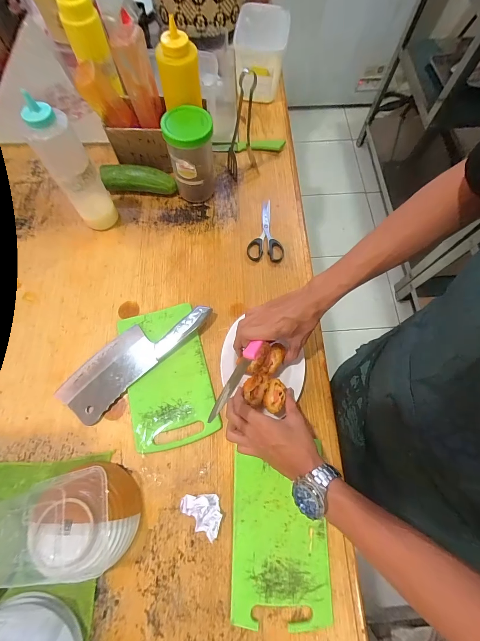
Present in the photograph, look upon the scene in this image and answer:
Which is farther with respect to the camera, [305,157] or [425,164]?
[305,157]

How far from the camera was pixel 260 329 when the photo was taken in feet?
1.364

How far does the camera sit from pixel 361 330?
55.53 inches

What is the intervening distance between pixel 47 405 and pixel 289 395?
397mm

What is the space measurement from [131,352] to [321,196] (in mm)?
1539

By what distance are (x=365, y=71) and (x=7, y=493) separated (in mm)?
2371

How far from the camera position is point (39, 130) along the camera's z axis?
0.409 m

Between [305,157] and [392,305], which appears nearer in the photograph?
[392,305]

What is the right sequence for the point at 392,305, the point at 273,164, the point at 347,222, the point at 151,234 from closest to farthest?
the point at 151,234 → the point at 273,164 → the point at 392,305 → the point at 347,222

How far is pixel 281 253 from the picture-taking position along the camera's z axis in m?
0.584

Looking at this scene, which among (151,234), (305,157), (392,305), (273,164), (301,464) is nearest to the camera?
(301,464)

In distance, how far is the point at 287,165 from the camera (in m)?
0.680

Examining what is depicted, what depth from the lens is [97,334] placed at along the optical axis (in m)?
0.525

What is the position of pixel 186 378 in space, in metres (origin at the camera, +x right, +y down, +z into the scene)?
(-0.092, 0.100, 0.489)

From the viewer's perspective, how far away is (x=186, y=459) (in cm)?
45.1

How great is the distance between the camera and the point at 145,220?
609mm

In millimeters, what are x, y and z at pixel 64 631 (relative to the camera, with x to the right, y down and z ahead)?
(-216, 383, 352)

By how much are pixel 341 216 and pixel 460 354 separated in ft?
5.089

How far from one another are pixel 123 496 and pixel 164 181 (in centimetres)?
58.0

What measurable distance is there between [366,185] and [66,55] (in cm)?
155.0

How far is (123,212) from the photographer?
61.2cm

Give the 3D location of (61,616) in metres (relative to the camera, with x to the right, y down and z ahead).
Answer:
(-0.228, 0.377, 0.364)

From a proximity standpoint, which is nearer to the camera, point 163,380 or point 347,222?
point 163,380
